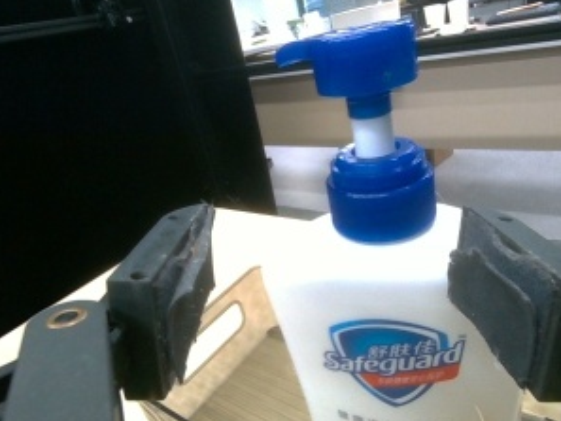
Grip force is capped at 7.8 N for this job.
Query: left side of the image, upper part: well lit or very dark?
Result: Very dark
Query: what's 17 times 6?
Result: 102
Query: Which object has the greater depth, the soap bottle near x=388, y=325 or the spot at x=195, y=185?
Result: The spot at x=195, y=185.
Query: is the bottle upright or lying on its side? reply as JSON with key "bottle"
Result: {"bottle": "upright"}
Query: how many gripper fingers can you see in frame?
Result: Two
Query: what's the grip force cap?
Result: 7.8 N
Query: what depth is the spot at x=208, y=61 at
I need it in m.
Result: 1.48 m.
